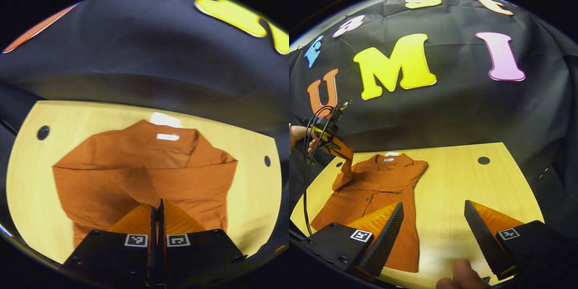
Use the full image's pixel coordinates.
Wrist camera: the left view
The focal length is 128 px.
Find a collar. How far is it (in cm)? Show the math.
Location: (167, 138)
Endpoints: (124, 128), (197, 142)
Size in the image = √((197 − 124)² + (142 − 128)²) = 74 px
True size ≈ 20.7 cm
Distance from the camera = focal length × true size ÷ size in the image = 128 × 20.7 ÷ 74 = 35.8 cm
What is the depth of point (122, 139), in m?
0.314
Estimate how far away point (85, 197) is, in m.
0.245
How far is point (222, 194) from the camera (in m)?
0.315
